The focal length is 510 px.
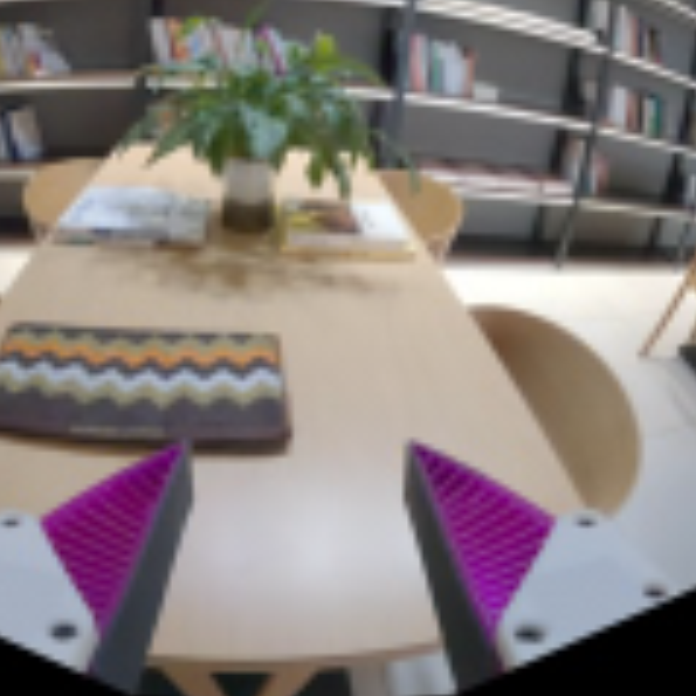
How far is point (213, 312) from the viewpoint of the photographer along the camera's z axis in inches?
26.07

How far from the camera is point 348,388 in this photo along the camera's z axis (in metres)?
0.583

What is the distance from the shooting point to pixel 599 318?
2305mm

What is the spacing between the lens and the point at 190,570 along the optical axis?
37.4 centimetres

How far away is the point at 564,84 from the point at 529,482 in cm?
254.8

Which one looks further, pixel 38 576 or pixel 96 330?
pixel 96 330

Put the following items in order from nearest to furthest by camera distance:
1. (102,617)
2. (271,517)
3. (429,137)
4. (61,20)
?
(102,617) < (271,517) < (61,20) < (429,137)

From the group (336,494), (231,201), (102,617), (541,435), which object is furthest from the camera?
(231,201)

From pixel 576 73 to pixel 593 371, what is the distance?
228.2cm

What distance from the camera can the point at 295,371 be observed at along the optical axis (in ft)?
1.953

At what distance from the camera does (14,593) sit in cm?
7.2

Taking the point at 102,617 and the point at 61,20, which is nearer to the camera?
the point at 102,617

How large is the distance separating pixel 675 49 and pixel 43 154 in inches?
141.36

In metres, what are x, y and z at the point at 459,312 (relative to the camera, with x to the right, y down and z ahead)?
(0.164, -0.048, 0.744)

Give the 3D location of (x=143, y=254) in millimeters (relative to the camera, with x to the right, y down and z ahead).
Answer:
(-323, -141, 756)

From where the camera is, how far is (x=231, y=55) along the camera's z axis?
1.866 metres

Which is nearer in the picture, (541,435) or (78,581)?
(78,581)

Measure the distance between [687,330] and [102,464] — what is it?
2769mm

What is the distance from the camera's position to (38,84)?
1.620 meters

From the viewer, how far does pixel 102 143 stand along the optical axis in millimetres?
2087

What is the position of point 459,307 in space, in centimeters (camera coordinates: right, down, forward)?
(16.8, -5.7, 75.9)

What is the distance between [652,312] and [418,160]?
1.520 metres

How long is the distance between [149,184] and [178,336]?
59.4 centimetres
